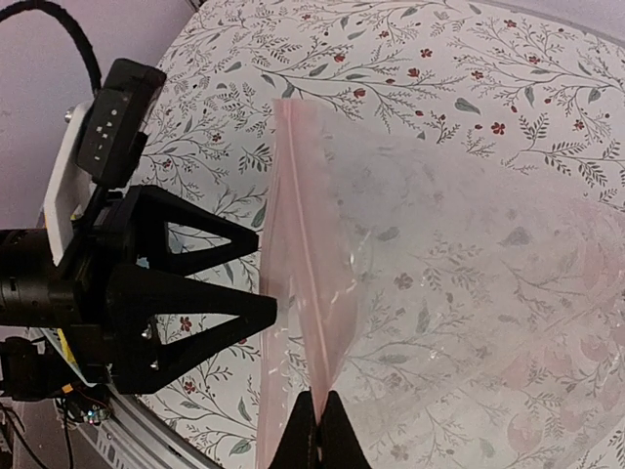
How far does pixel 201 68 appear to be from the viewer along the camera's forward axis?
0.500 meters

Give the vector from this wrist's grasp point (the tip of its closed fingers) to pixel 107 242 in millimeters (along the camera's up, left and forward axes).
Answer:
(47, 100, 45)

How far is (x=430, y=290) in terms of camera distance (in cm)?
29.9

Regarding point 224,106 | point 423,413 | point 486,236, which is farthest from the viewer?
point 224,106

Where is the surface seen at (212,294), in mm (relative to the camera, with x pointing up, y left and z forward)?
(-26, 43, 137)

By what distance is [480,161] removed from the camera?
12.41 inches

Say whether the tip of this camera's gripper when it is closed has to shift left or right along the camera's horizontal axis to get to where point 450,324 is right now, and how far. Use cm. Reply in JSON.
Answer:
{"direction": "right", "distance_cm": 12.6}

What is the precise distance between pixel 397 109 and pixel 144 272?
0.332 metres

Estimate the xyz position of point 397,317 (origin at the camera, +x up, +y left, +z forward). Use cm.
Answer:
(-8.0, -8.0, 30.1)

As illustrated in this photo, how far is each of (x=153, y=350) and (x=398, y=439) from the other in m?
0.247

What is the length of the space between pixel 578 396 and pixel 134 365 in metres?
0.360

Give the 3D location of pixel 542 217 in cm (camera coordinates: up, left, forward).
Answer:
(1.5, -22.9, 28.0)

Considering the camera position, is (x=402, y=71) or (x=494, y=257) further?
(x=402, y=71)

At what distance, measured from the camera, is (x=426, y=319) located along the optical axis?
293mm

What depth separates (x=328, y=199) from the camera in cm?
35.6

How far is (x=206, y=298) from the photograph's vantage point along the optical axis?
0.442 ft

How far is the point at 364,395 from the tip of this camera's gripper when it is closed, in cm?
22.6

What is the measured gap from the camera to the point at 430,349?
28.3cm

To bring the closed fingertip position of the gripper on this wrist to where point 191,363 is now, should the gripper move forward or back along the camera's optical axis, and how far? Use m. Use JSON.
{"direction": "forward", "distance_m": 0.054}

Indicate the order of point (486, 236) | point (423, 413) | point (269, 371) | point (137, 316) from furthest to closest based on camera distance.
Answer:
point (269, 371)
point (486, 236)
point (423, 413)
point (137, 316)

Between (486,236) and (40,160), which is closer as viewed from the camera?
(486,236)

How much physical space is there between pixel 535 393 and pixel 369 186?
0.889 feet

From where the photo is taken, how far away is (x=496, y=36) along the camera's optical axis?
13.73 inches

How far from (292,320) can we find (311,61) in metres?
0.344

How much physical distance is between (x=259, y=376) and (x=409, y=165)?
0.274 m

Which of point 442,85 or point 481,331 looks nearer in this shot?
point 481,331

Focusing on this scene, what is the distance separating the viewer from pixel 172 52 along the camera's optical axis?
21.78 inches
